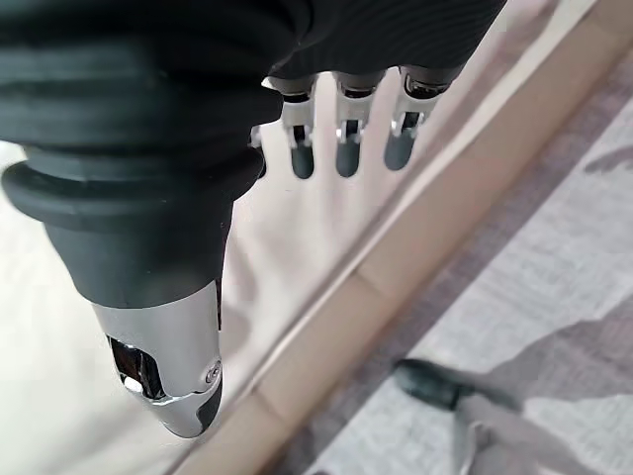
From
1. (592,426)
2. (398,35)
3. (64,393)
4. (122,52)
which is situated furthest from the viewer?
(592,426)

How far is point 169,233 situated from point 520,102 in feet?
1.518

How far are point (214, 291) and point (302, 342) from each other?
33.9 cm

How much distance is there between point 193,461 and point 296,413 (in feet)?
0.490

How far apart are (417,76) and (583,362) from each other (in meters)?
0.599

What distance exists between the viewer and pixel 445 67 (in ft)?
0.353

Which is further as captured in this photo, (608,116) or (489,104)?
(608,116)

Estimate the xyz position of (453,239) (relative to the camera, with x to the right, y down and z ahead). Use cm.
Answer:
(18.7, -1.4, 38.2)

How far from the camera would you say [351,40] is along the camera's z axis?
82 millimetres

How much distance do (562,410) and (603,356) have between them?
10.7 cm

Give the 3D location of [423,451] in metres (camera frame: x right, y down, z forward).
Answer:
(0.209, 0.341, 0.528)

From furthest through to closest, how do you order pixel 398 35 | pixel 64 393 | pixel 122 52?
pixel 64 393 > pixel 398 35 > pixel 122 52

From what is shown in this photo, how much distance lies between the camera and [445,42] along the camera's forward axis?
9.1 centimetres

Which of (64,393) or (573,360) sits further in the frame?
(573,360)

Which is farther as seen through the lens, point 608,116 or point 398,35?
point 608,116

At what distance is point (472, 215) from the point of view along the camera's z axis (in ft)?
1.242

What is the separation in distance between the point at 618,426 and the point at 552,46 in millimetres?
542

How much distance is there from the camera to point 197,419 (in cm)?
8.8

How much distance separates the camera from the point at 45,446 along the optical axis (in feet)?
0.982

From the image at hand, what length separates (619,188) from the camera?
0.539 meters

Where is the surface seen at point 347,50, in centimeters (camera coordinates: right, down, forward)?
(1.3, -5.6, 8.7)

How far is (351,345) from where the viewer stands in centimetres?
38.9

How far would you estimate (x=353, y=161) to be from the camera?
0.569 feet
